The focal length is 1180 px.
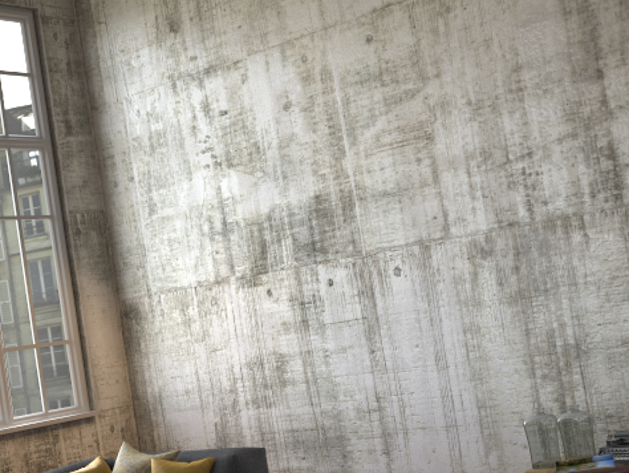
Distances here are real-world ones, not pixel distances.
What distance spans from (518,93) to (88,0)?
4.24m

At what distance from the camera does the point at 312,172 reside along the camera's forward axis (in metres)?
8.71

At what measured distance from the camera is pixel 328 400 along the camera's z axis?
8.69 m

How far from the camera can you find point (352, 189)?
27.8 feet

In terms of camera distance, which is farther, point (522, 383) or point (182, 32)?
point (182, 32)

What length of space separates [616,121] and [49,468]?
16.7 feet

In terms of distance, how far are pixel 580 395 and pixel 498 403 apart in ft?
1.99

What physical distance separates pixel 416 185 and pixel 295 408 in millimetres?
2005

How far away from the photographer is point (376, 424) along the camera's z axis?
8.42 m

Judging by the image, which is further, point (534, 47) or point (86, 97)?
point (86, 97)

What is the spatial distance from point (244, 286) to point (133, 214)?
1351 mm

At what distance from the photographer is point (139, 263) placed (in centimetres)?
987

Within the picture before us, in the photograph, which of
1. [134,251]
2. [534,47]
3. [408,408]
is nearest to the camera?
[534,47]

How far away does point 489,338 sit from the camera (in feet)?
25.7

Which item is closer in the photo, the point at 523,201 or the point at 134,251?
the point at 523,201

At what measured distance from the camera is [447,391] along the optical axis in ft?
26.4

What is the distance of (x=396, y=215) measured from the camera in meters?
8.25

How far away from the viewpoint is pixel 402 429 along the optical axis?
828cm

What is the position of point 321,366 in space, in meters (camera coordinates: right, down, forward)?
(0.06, 0.96, 8.71)

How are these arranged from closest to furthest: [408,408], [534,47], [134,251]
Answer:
1. [534,47]
2. [408,408]
3. [134,251]

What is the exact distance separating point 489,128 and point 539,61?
1.79 ft

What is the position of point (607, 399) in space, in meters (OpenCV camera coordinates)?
(1.84, 1.02, 7.31)

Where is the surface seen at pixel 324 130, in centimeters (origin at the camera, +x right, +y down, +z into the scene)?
(7, -77, 862)
